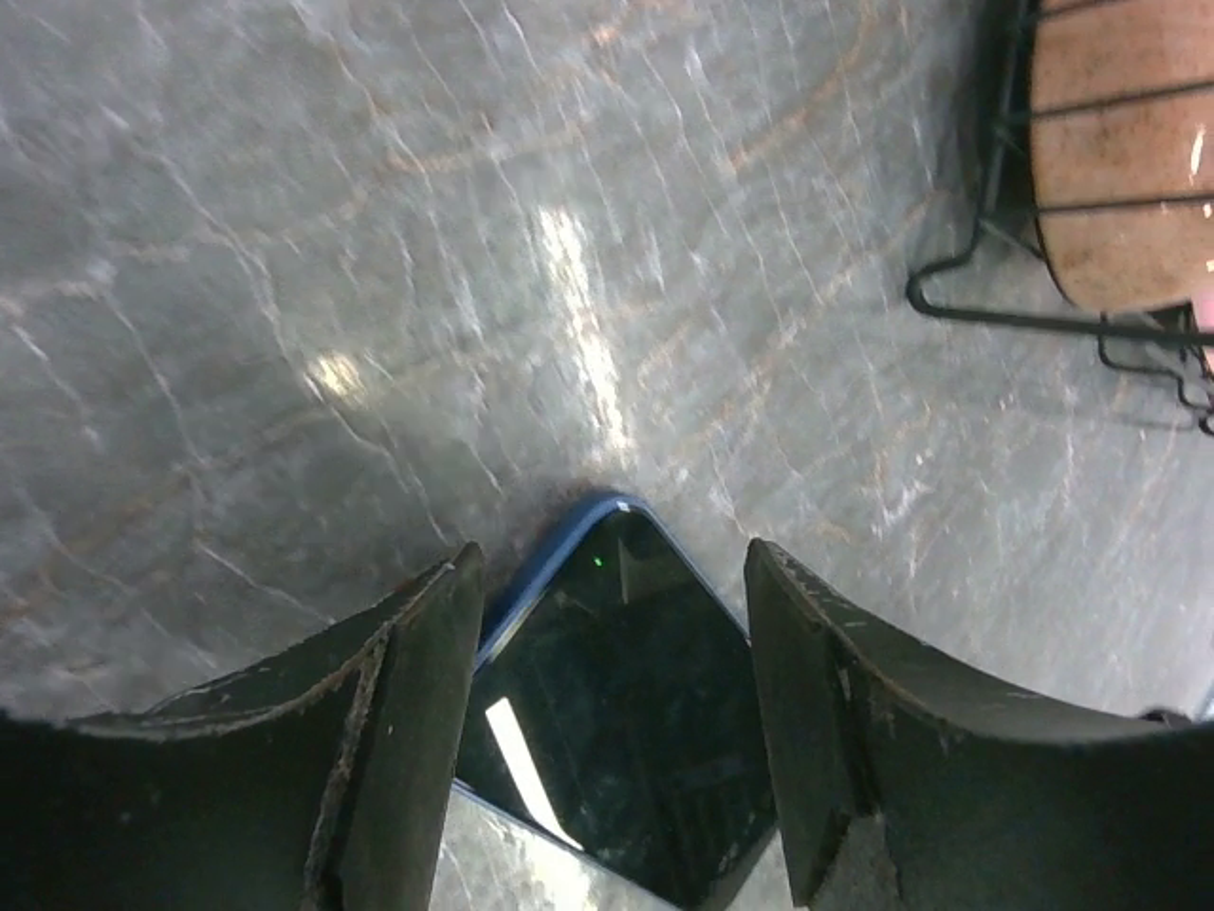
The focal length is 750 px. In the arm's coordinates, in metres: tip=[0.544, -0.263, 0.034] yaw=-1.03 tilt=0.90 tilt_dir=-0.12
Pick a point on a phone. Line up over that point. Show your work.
Phone: pixel (613, 731)
Where the gripper would land: (577, 537)
Gap right in the picture ~ 0.011 m
Gap up in the picture ~ -0.052 m
Picture right, in the arm's axes = (cos(yaw), sin(yaw)) = (cos(-1.03), sin(-1.03)) = (0.515, -0.857)
Picture up, in the arm's axes = (-sin(yaw), cos(yaw)) = (0.857, 0.515)
Move = gap right * picture right + gap up * picture up = 0.011 * (0.515, -0.857) + (-0.052) * (0.857, 0.515) = (-0.039, -0.036) m
Target = tip + move = (0.544, -0.263) + (-0.039, -0.036) = (0.505, -0.299) m
Length of the move = sqrt((-0.039)**2 + (-0.036)**2) = 0.053 m
Lined up before the move (within 0.02 m)? 0.053 >= 0.02, so no
